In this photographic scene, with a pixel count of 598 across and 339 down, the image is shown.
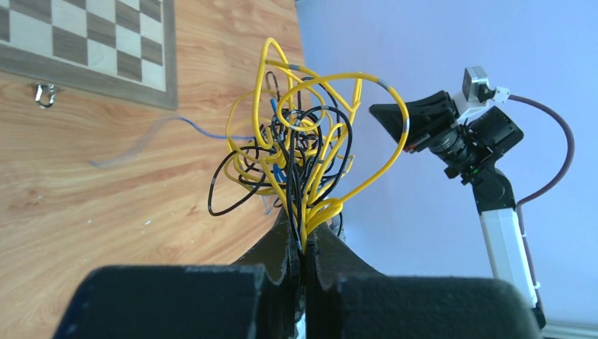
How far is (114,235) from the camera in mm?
346

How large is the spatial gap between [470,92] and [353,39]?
0.51m

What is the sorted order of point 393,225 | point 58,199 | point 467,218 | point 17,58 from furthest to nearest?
point 393,225 → point 467,218 → point 58,199 → point 17,58

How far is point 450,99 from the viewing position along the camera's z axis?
48.0 centimetres

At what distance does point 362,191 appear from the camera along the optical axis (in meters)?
0.96

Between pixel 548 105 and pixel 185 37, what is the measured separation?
2.628ft

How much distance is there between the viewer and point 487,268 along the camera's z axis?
84.2 cm

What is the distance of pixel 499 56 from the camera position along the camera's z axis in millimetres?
735

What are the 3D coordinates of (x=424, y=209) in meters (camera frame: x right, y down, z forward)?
(0.349, 0.108, 0.887)

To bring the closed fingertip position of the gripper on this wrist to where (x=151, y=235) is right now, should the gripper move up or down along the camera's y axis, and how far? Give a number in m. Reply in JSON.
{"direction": "down", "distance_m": 0.063}

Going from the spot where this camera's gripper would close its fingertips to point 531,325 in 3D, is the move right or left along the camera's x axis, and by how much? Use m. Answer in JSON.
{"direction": "right", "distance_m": 0.025}

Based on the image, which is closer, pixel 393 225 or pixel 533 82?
pixel 533 82

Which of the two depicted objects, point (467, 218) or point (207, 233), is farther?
point (467, 218)

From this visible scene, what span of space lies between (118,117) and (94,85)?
53 millimetres

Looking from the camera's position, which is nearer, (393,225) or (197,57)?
(197,57)

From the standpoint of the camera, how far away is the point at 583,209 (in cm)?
72.4

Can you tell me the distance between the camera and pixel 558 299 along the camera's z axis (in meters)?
0.78

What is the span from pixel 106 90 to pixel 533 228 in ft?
3.11

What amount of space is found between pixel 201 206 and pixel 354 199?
0.60 m

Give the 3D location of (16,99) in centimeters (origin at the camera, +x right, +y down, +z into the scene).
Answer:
(-26.6, -6.7, 27.9)

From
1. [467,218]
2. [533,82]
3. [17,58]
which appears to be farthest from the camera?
[467,218]

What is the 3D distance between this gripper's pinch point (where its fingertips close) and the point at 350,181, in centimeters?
82.8

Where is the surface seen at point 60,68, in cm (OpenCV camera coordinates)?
(-23.6, -10.0, 29.1)

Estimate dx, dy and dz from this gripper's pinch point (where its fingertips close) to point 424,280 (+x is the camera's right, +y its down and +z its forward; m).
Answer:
(0.015, -0.006, -0.116)

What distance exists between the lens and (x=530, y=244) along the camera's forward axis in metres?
0.78

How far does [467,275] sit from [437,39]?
65.6 centimetres

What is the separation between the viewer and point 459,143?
19.54 inches
